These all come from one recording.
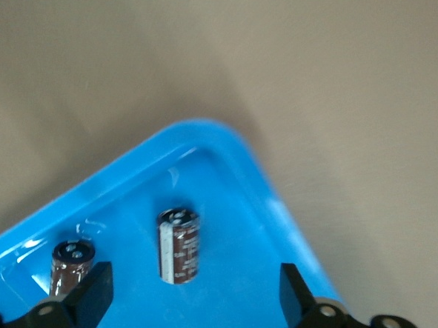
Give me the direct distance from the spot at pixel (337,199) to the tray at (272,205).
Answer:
2.4 in
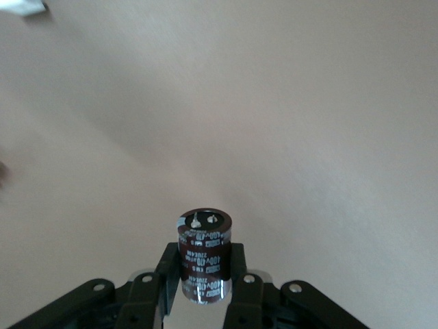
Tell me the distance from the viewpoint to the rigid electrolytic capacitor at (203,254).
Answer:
5.3 in
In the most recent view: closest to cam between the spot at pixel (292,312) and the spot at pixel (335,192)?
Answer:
the spot at pixel (292,312)
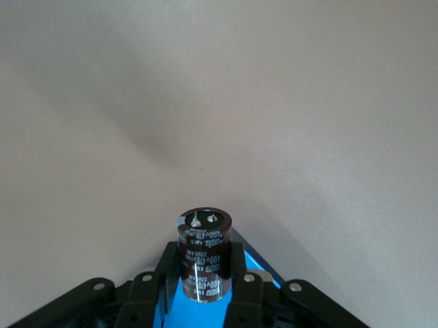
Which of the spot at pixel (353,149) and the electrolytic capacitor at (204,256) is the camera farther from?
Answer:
the spot at pixel (353,149)
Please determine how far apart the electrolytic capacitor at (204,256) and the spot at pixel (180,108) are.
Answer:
6.6 in
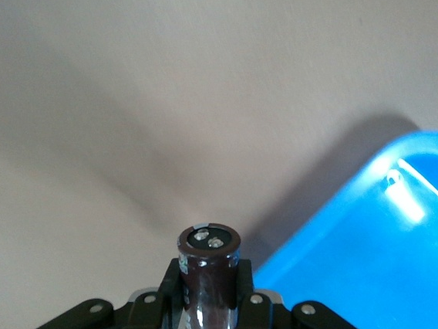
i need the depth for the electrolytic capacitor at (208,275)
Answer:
5.2 in
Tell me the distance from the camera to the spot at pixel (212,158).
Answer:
8.6 in
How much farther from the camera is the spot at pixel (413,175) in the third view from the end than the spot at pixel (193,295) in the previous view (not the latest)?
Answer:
5.5 in
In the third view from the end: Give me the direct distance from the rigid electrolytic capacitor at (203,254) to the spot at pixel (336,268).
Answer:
9.7 in
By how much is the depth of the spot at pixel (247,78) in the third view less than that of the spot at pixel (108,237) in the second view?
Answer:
1.6 in
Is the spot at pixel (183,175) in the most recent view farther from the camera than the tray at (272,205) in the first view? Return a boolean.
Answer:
true
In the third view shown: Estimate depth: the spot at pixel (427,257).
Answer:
12.2 in
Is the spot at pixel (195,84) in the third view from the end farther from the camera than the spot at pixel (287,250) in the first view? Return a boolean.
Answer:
true
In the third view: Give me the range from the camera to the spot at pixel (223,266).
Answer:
5.5 in
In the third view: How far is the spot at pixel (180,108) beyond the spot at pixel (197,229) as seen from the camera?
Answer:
5.1 in
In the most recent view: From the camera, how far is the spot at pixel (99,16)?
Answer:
7.7 in
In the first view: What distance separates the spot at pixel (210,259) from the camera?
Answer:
8.9 in
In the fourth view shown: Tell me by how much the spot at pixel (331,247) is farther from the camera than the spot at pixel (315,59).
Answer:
1.4 in
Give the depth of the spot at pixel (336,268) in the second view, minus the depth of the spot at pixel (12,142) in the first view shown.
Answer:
4.2 in
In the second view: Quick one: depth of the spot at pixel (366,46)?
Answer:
9.8 in
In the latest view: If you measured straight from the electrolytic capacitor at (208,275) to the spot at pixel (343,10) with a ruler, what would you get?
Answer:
7.0 in
